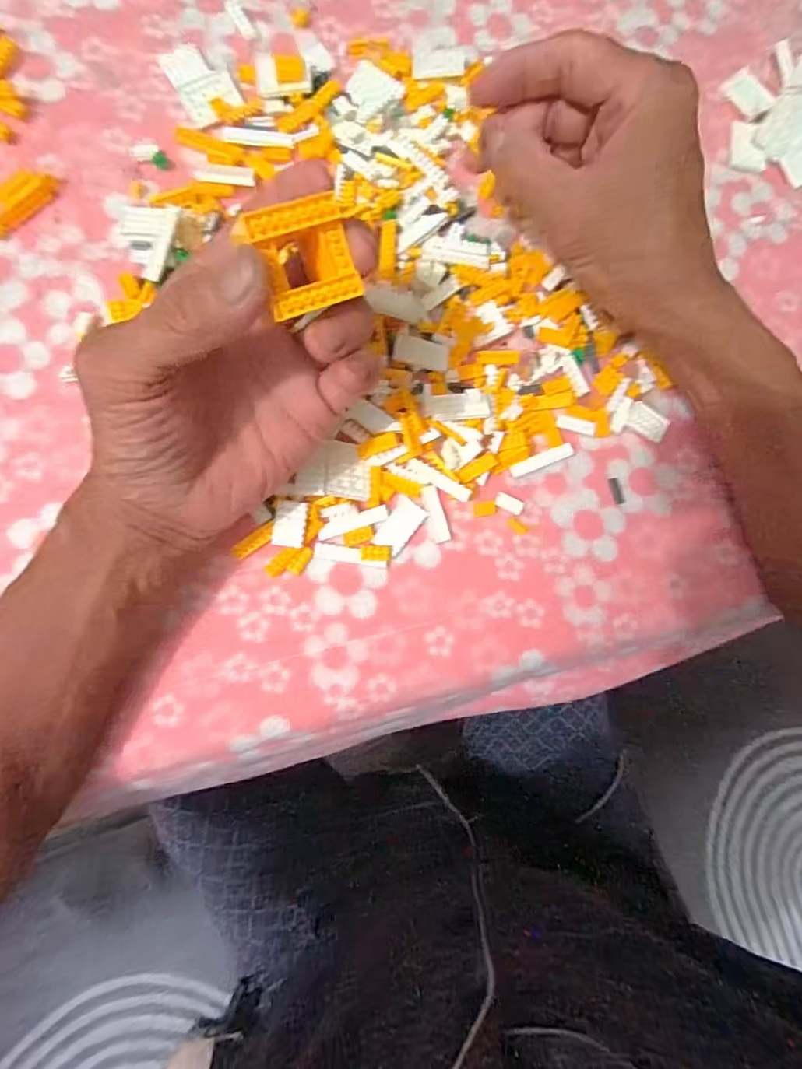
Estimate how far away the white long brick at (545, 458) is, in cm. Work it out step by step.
Opposite edges: (510, 474), (572, 447)
Actual size ≈ 4.0 cm
Size in the image = √((572 - 510)² + (474 - 447)²) = 68 px
Focal length ≈ 510 px
Distance = focal length × actual size / size in the image = 510 × 4.0 / 68 = 30.0 cm
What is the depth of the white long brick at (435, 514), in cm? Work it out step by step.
Opposite edges: (428, 485), (443, 543)
Actual size ≈ 3.4 cm
Size in the image = √((443 - 428)² + (543 - 485)²) = 60 px
Distance = focal length × actual size / size in the image = 510 × 3.4 / 60 = 28.9 cm
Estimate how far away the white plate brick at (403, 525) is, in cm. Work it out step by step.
Opposite edges: (410, 499), (379, 546)
Actual size ≈ 3.1 cm
Size in the image = √((410 - 379)² + (546 - 499)²) = 56 px
Distance = focal length × actual size / size in the image = 510 × 3.1 / 56 = 28.2 cm
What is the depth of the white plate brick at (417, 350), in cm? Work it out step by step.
Opposite edges: (393, 345), (449, 362)
Actual size ≈ 3.4 cm
Size in the image = √((449 - 393)² + (362 - 345)²) = 59 px
Distance = focal length × actual size / size in the image = 510 × 3.4 / 59 = 29.4 cm
